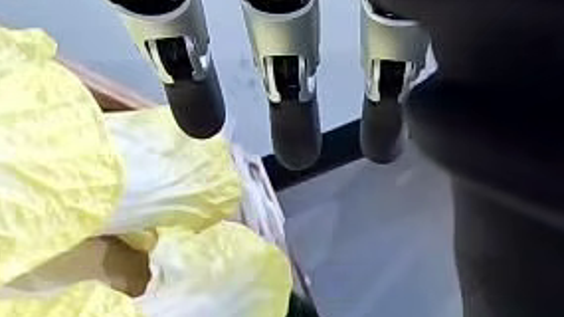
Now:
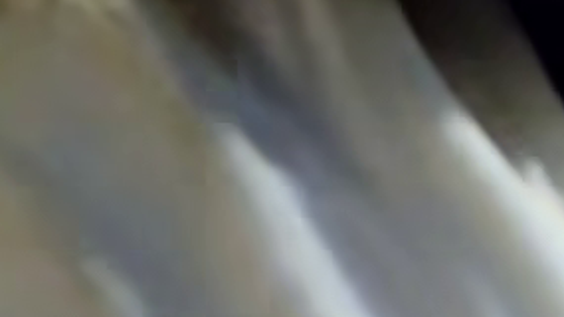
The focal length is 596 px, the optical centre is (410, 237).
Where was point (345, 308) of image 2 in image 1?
out of view
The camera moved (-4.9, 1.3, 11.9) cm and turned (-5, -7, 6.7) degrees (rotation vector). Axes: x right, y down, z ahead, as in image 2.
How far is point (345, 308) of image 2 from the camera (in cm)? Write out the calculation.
Same point in image 1: out of view, so can't triangulate
Estimated depth: about 7.7 cm
